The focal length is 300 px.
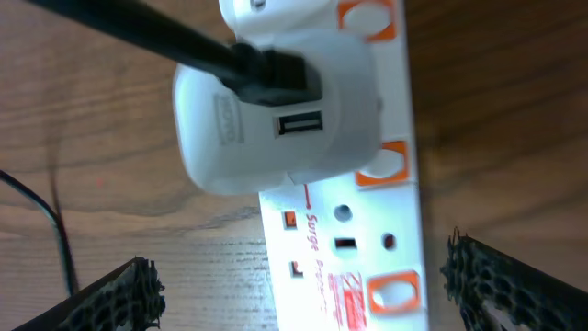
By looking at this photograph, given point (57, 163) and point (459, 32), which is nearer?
point (459, 32)

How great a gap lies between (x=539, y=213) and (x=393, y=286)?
74 mm

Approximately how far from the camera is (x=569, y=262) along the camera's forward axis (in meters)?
0.13

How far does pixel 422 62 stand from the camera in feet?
0.43

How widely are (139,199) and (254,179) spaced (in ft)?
0.38

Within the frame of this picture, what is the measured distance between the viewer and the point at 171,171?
0.563 ft

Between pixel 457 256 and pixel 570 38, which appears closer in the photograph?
pixel 457 256

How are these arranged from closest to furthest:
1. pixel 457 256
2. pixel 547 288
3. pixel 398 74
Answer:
pixel 547 288 → pixel 457 256 → pixel 398 74

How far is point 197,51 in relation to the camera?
0.04 meters

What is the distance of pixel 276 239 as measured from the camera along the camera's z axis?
137 millimetres

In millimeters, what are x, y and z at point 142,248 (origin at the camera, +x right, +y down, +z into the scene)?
(-93, 53, 185)

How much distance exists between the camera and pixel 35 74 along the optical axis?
0.18 meters

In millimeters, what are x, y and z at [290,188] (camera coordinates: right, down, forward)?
(0, 10, 130)

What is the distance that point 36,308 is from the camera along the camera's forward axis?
21.7 centimetres

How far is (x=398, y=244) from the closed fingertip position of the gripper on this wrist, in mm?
54

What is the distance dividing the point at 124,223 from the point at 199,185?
112 mm

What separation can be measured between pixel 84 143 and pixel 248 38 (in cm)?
13.5

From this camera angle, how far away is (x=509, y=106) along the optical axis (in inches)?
4.99

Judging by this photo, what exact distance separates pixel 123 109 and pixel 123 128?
0.035 ft

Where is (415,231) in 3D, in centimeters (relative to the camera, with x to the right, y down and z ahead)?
(5.2, 2.8, 12.4)

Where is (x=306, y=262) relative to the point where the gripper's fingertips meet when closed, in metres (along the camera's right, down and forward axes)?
(0.007, 0.009, 0.039)

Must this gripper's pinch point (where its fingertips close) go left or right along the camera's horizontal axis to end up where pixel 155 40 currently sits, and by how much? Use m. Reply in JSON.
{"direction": "left", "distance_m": 0.016}

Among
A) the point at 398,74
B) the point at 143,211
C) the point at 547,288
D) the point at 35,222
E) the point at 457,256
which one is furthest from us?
the point at 35,222

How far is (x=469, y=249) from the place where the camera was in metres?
0.08

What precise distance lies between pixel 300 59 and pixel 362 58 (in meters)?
0.03

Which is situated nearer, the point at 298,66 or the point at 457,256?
the point at 298,66

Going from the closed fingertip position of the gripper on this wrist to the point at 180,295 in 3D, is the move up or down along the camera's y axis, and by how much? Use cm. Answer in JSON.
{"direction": "down", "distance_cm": 4.7}
